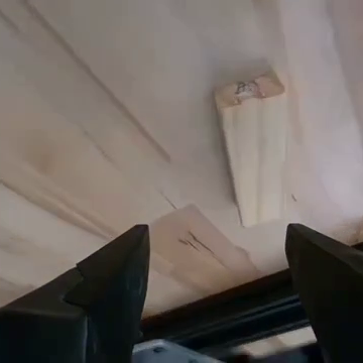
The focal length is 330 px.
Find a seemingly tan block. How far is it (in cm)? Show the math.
Location: (255, 149)
Endpoints: (227, 155), (286, 143)
Size in pixels = sqrt((286 - 227)^2 + (155 - 143)^2) = 60 px
True size: about 2.5 cm
Distance from the camera = focal length * true size / size in pixels = 330 * 2.5 / 60 = 13.8 cm
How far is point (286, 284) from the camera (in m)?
0.240
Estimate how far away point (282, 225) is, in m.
0.200
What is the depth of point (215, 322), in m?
0.256
